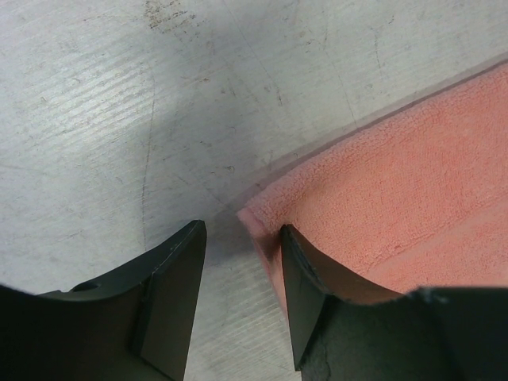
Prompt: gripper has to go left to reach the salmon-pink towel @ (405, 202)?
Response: no

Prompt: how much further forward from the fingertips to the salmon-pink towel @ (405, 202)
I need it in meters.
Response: 0.023

